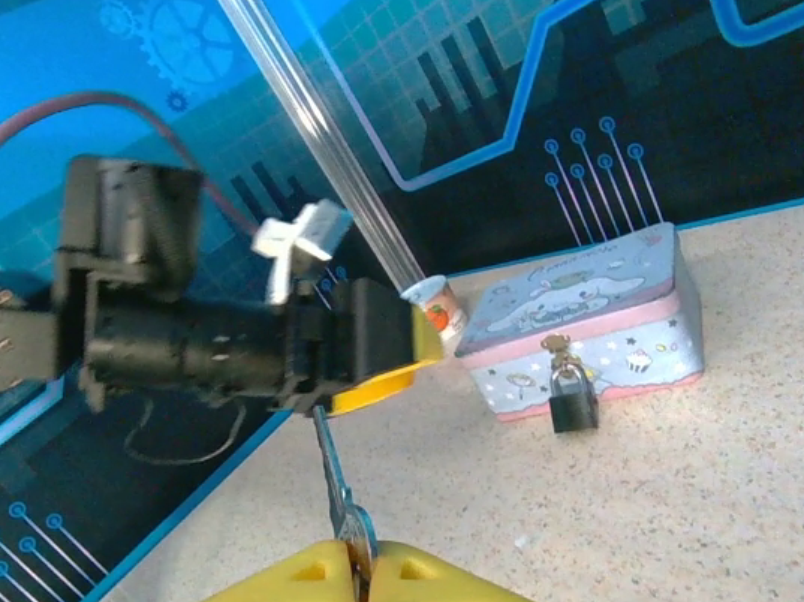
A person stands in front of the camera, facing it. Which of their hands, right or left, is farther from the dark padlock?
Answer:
right
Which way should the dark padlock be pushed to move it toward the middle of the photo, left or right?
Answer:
left
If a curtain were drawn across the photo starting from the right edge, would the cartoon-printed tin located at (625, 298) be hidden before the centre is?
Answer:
yes
